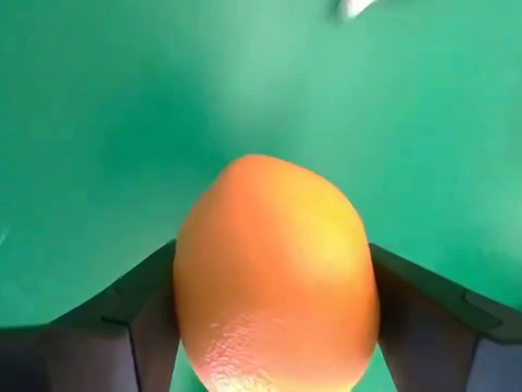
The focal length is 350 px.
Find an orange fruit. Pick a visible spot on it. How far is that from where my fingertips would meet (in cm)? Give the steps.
Where the fingertips would meet: at (278, 256), depth ≈ 10.9 cm
Orange fruit: at (276, 289), depth ≈ 7.3 cm
Ahead = object depth - fingertip depth = 7.3 - 10.9 = -3.6 cm
Right of the fingertips ≈ -0.4 cm
Down from the fingertips ≈ 0.1 cm
Straight-line distance = √(ahead² + right² + down²) = √((-3.6)² + (-0.4)² + 0.1²) = 3.6 cm
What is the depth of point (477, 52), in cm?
17.9
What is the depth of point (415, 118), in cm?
18.3
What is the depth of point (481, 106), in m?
0.188
